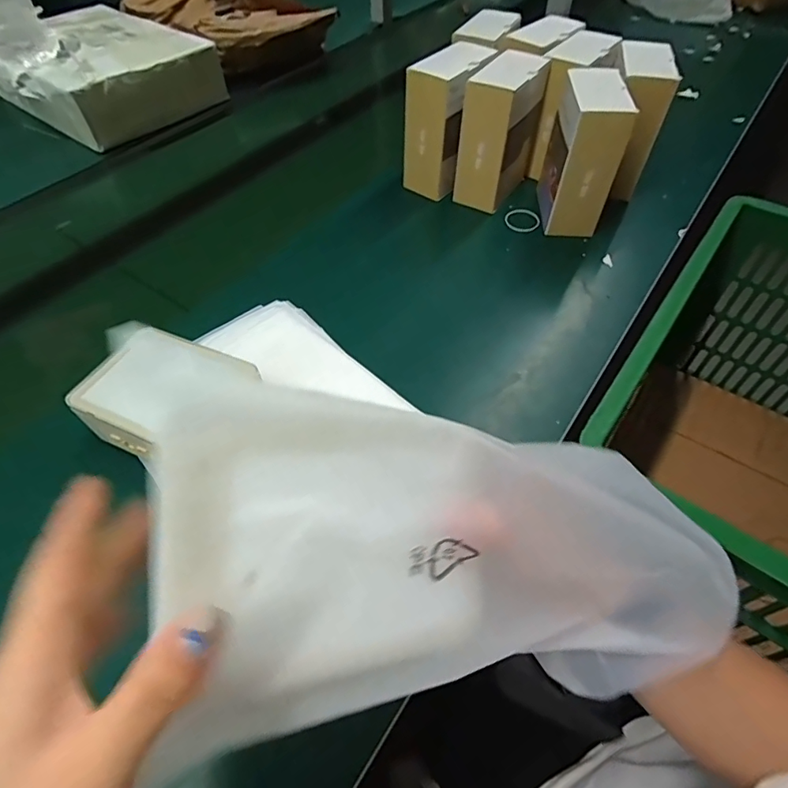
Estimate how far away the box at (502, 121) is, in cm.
66.4
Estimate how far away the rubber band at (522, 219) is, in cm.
68.7
